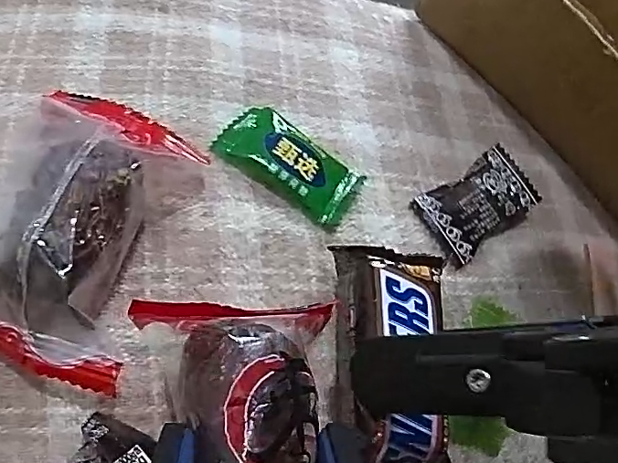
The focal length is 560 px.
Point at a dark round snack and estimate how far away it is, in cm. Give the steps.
Location: (249, 395)
Opposite edges: (191, 425), (316, 425)
Apparent size = 316 - 191 = 125 px
Actual size ~ 2.5 cm
Distance from the camera = focal length * actual size / apparent size = 560 * 2.5 / 125 = 11.2 cm
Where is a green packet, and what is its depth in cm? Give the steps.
Location: (264, 143)
Opposite edges: (231, 122), (350, 204)
Apparent size = sqrt((350 - 231)**2 + (204 - 122)**2) = 145 px
Actual size ~ 4.5 cm
Distance from the camera = focal length * actual size / apparent size = 560 * 4.5 / 145 = 17.4 cm
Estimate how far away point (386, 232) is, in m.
0.176
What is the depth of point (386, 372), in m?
0.123
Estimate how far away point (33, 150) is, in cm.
13.4
